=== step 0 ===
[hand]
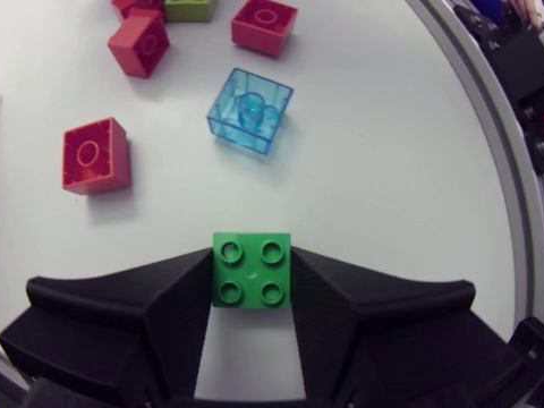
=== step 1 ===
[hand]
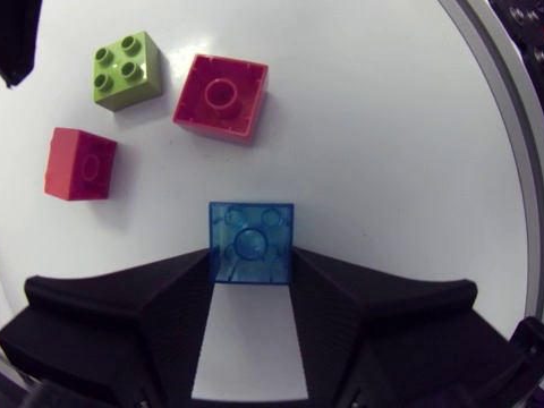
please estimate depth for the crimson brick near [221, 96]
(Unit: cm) about 9.8cm
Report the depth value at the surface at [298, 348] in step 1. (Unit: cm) about 12.1cm
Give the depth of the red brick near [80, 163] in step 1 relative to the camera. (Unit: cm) about 9.0cm
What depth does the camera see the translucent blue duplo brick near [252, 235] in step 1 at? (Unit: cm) about 9.7cm
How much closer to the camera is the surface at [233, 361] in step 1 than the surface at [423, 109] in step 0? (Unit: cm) 3.0cm
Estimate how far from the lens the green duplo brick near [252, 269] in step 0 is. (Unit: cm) about 10.0cm
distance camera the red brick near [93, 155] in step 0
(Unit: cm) about 10.7cm
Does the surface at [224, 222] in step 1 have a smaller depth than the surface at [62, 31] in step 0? yes
